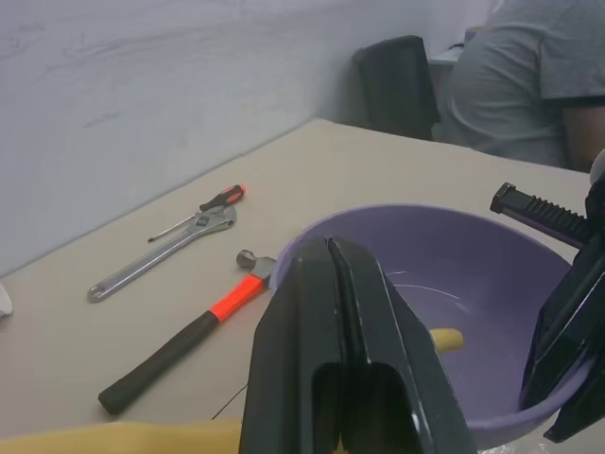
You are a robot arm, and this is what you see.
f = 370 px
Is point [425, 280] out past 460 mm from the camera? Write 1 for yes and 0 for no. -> 0
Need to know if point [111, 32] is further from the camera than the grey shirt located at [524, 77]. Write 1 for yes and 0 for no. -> 0
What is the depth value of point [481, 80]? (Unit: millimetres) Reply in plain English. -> Relative to the camera, point [481, 80] sits at a depth of 814 mm.
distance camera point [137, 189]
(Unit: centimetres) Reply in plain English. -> The camera is separated from point [137, 189] by 60.8 cm.
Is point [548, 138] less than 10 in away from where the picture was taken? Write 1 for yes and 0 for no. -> 0
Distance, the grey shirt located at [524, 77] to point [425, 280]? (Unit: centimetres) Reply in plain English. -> The straight-line distance between the grey shirt located at [524, 77] and point [425, 280] is 75.9 cm.
